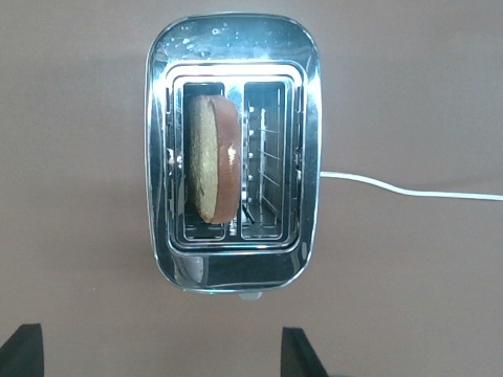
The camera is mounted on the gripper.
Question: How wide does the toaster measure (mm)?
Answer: 155 mm

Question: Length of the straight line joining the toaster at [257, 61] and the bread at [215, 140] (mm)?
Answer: 87 mm

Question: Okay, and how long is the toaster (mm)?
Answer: 247 mm

